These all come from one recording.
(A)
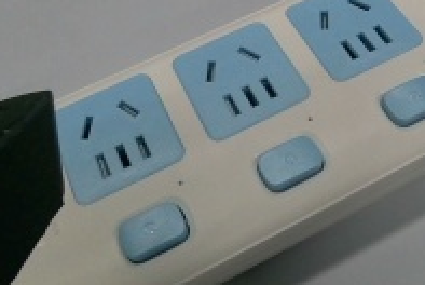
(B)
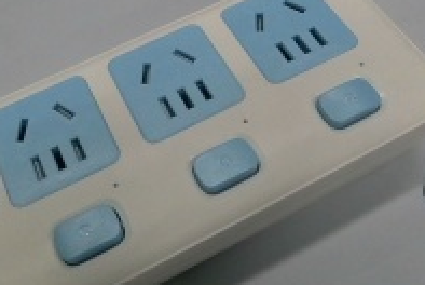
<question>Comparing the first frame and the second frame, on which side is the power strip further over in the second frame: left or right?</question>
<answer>Left</answer>
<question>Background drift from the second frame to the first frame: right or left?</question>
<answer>Right</answer>
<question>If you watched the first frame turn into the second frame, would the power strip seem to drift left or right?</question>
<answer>Left</answer>
